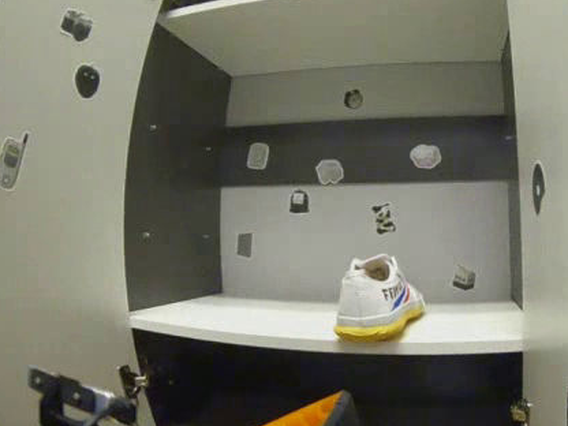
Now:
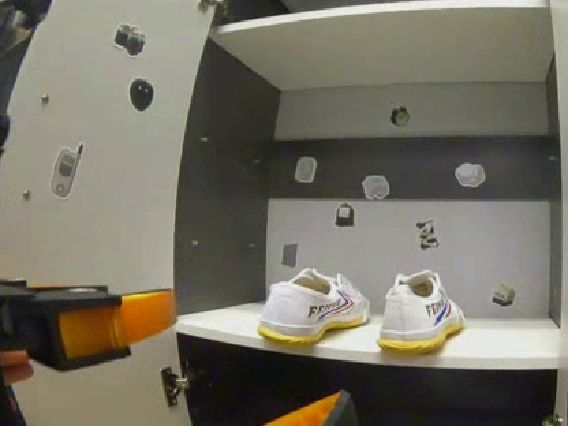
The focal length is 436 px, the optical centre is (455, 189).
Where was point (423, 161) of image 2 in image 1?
[378, 144]
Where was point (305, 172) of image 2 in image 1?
[257, 159]
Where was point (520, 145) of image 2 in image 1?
[476, 125]
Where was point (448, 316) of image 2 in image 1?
[407, 300]
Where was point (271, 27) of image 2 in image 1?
[220, 11]
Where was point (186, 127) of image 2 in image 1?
[133, 115]
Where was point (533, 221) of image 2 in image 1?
[491, 202]
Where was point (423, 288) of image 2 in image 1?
[380, 272]
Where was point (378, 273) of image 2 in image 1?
[334, 260]
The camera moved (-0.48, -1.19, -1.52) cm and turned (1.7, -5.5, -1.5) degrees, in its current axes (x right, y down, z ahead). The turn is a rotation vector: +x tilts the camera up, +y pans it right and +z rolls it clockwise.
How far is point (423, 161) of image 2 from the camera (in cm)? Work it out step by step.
Same point in image 1: (378, 144)
Lens distortion: too large to triangulate
Depth by eye ≈ 77.4 cm
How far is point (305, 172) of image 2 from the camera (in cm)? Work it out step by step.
Same point in image 1: (257, 159)
Lens distortion: too large to triangulate
Depth by eye ≈ 79.0 cm
